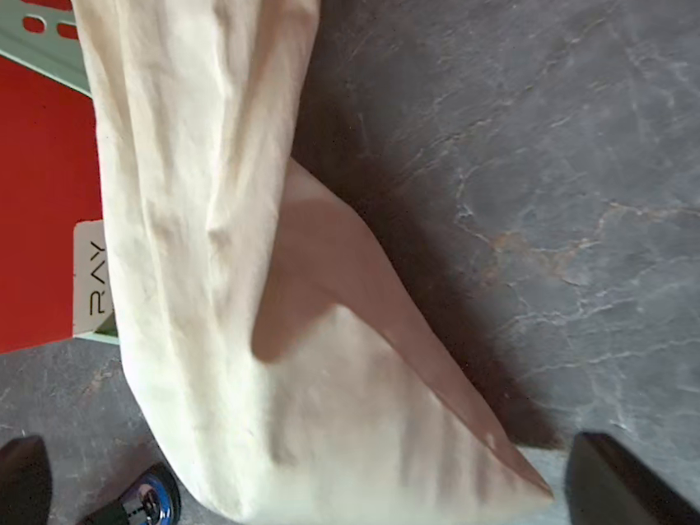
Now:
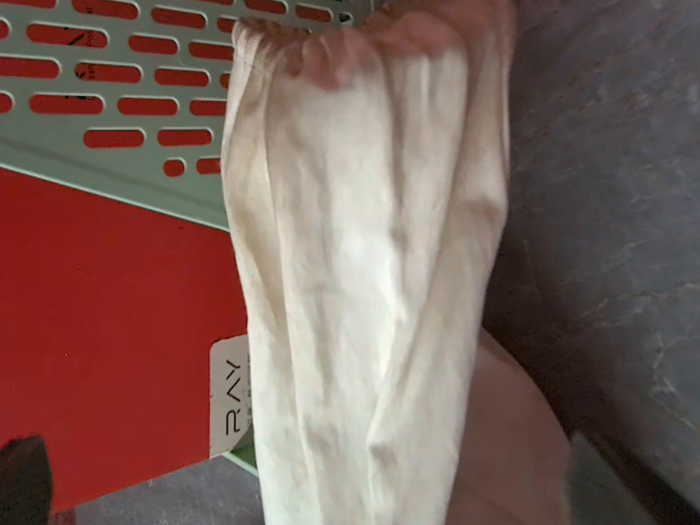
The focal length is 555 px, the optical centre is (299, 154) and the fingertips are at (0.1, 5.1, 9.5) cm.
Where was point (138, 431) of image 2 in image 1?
out of view
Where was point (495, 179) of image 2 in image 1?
out of view
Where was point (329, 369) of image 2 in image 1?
[168, 155]
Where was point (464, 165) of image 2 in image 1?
out of view
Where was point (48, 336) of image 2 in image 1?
out of view
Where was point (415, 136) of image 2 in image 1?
out of view
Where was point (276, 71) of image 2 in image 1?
out of view
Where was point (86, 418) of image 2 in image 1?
out of view
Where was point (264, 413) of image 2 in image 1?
[114, 221]
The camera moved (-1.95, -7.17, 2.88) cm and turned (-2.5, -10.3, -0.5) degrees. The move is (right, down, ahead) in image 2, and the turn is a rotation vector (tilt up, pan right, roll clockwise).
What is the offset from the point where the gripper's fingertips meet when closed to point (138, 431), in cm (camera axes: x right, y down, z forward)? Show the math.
Match in image 1: out of view, so can't triangulate
Estimated depth ≈ 27.1 cm
Right of the camera ≈ -7.9 cm
Down from the camera ≈ 12.7 cm
From the fingertips = (right, down, depth) - fingertips = (-7.9, 12.7, 27.1) - (0.1, 5.1, 9.5) = (-8.0, 7.6, 17.6) cm
Between the fingers? no
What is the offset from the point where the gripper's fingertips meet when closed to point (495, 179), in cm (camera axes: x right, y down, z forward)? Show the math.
Match in image 1: out of view, so can't triangulate
Estimated depth ≈ 17.1 cm
Right of the camera = (x - centre x) · depth / focal length = (495 - 299) · 17.1 / 555 = 6.0 cm
Down from the camera = (y - centre y) · depth / focal length = (179 - 154) · 17.1 / 555 = 0.8 cm
From the fingertips = (right, down, depth) - fingertips = (6.0, 0.8, 17.1) - (0.1, 5.1, 9.5) = (5.9, -4.3, 7.6) cm
Between the fingers? no
